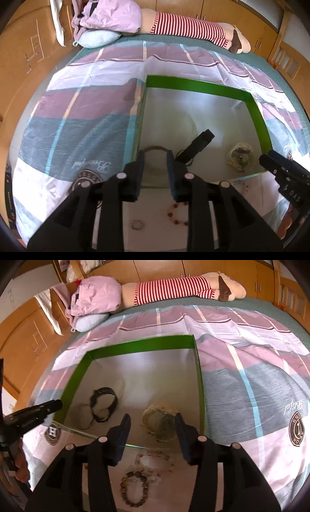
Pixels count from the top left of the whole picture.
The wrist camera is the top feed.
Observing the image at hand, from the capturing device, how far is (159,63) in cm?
38.7

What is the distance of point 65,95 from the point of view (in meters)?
0.293

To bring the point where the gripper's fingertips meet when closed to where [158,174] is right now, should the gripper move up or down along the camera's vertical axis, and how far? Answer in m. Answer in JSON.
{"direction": "down", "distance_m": 0.055}

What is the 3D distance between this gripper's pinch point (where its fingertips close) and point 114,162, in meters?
0.111

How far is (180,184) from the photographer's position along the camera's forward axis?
72 mm

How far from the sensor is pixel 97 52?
43.6 centimetres

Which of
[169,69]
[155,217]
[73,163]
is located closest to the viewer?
[155,217]

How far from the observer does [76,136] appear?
225 mm

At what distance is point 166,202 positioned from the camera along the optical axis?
17.2cm

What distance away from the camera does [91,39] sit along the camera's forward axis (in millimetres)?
431

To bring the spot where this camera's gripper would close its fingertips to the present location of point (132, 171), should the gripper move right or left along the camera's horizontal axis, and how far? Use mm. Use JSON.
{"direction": "left", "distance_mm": 18}

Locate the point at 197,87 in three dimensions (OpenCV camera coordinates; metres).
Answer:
(0.095, -0.080, 0.246)

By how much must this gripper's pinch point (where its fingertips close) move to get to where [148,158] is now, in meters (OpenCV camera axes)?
(-0.013, 0.029, 0.079)

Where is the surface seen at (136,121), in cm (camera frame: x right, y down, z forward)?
(-3.9, -0.4, 25.5)

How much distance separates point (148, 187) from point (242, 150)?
0.664ft

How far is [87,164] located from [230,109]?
14.73 inches

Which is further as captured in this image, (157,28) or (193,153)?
(157,28)

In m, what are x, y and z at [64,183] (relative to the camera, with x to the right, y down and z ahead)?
(-0.181, 0.119, 0.165)

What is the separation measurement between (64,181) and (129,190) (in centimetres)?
20.6

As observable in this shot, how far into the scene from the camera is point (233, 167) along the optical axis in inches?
7.51

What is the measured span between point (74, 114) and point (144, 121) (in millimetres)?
187

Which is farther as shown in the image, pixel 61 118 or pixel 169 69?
pixel 169 69

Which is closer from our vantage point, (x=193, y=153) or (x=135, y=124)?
(x=193, y=153)

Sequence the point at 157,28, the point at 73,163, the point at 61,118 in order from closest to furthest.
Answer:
the point at 73,163 < the point at 61,118 < the point at 157,28

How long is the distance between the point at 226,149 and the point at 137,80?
0.918ft

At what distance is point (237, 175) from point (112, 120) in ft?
0.976

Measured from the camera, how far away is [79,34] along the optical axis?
0.427 m
